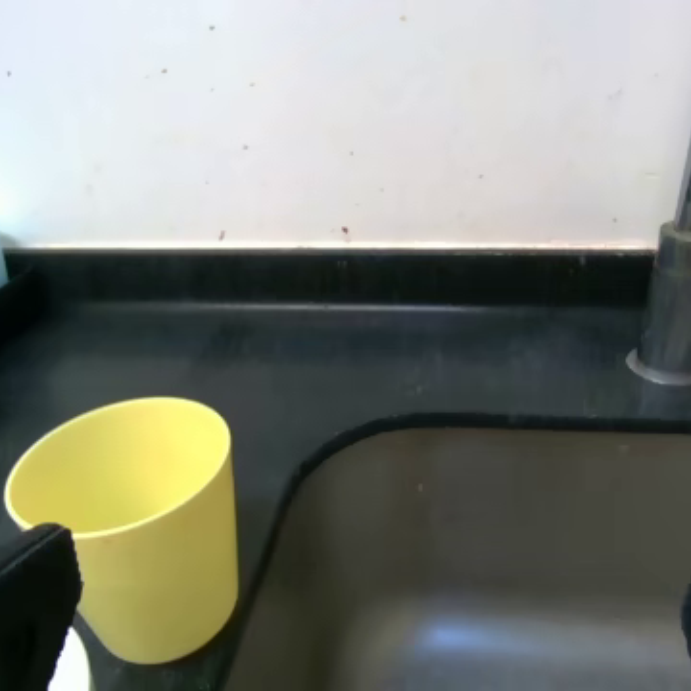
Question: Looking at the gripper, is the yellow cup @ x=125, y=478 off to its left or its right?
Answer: Left.

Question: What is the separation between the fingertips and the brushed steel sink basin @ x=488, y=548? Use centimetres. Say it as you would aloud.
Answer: Thirty-three centimetres.

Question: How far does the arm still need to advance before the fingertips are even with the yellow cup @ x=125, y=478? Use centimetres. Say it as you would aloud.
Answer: Thirteen centimetres.

